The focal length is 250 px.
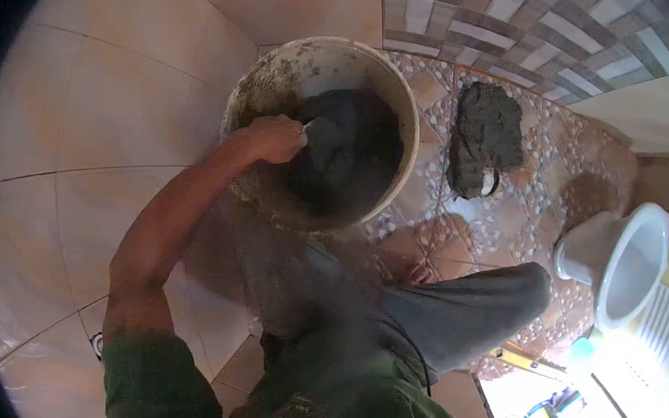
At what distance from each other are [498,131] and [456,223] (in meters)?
0.273

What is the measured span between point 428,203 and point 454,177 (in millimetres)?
98

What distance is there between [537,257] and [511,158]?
0.313 metres

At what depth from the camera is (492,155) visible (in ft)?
1.785

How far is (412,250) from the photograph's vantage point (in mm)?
646

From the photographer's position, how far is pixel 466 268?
2.024ft

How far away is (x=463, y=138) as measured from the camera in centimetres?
55.0

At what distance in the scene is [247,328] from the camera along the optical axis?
75.9 cm

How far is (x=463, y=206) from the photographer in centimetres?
60.8

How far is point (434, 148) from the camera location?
23.80 inches

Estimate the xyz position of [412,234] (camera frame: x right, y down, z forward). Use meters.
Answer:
(0.203, 0.066, 0.641)

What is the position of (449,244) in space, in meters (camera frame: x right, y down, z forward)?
(0.305, 0.093, 0.625)

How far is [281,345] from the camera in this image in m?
0.411

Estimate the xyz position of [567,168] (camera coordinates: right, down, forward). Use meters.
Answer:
(0.702, -0.137, 0.519)

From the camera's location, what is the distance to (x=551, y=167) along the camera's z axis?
1.746 feet

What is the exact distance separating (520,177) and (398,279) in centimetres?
45.3
